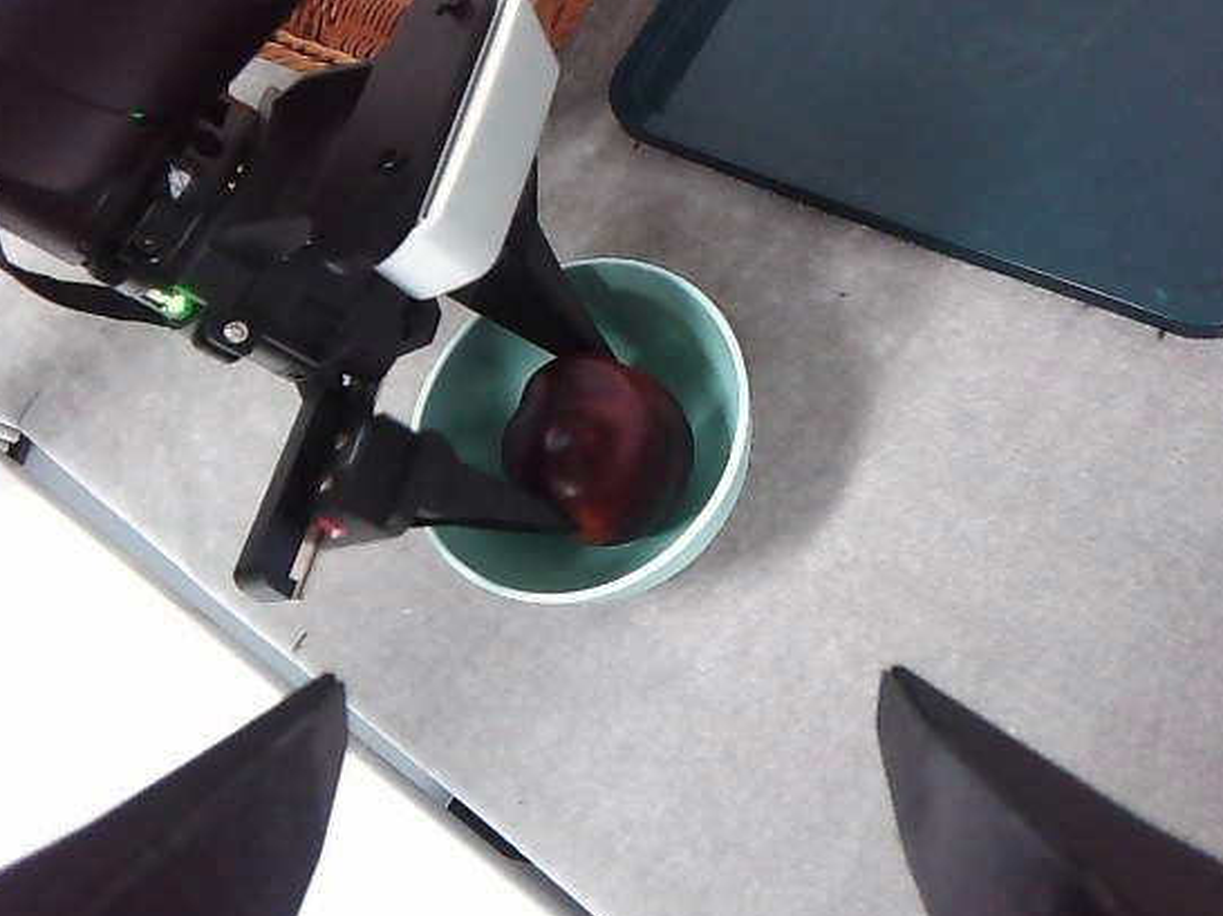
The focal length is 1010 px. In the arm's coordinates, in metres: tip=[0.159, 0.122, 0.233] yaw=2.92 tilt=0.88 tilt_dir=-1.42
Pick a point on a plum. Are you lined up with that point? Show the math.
Plum: at (599, 449)
Where the gripper would land, going straight down: (890, 837)
Gap right in the picture ~ -0.068 m
Gap up in the picture ~ 0.112 m
Picture right, in the arm's axes = (cos(yaw), sin(yaw)) = (cos(2.92), sin(2.92)) = (-0.976, 0.220)
Picture up, in the arm's axes = (-sin(yaw), cos(yaw)) = (-0.220, -0.976)
Move = gap right * picture right + gap up * picture up = -0.068 * (-0.976, 0.220) + 0.112 * (-0.220, -0.976) = (0.042, -0.124) m
Goal = tip + move = (0.159, 0.122) + (0.042, -0.124) = (0.201, -0.002) m
Distance to move = sqrt(0.042**2 + (-0.124)**2) = 0.131 m
Lined up (within 0.02 m)? 0.131 >= 0.02, so no
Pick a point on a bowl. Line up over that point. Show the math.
Bowl: at (711, 375)
Where the gripper would land, going straight down: (890, 837)
Gap right in the picture ~ -0.039 m
Gap up in the picture ~ 0.146 m
Picture right, in the arm's axes = (cos(yaw), sin(yaw)) = (cos(2.92), sin(2.92)) = (-0.976, 0.220)
Picture up, in the arm's axes = (-sin(yaw), cos(yaw)) = (-0.220, -0.976)
Move = gap right * picture right + gap up * picture up = -0.039 * (-0.976, 0.220) + 0.146 * (-0.220, -0.976) = (0.006, -0.151) m
Goal = tip + move = (0.159, 0.122) + (0.006, -0.151) = (0.165, -0.029) m
Distance to move = sqrt(0.006**2 + (-0.151)**2) = 0.151 m
Already lined up (within 0.02 m)? 0.151 >= 0.02, so no
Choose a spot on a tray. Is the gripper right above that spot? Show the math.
Tray: at (997, 83)
Where the gripper would land, going straight down: (890, 837)
Gap right in the picture ~ 0.066 m
Gap up in the picture ~ 0.257 m
Picture right, in the arm's axes = (cos(yaw), sin(yaw)) = (cos(2.92), sin(2.92)) = (-0.976, 0.220)
Picture up, in the arm's axes = (-sin(yaw), cos(yaw)) = (-0.220, -0.976)
Move = gap right * picture right + gap up * picture up = 0.066 * (-0.976, 0.220) + 0.257 * (-0.220, -0.976) = (-0.121, -0.236) m
Goal = tip + move = (0.159, 0.122) + (-0.121, -0.236) = (0.038, -0.114) m
Distance to move = sqrt((-0.121)**2 + (-0.236)**2) = 0.265 m
Lined up (within 0.02 m)? 0.265 >= 0.02, so no
